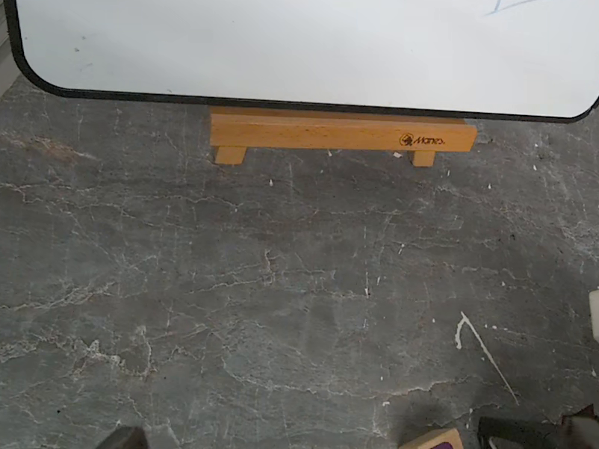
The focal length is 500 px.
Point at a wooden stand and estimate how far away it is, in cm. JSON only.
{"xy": [289, 129], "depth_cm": 31.9}
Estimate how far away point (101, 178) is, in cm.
32.6
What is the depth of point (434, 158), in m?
0.424
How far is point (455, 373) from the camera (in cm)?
35.1
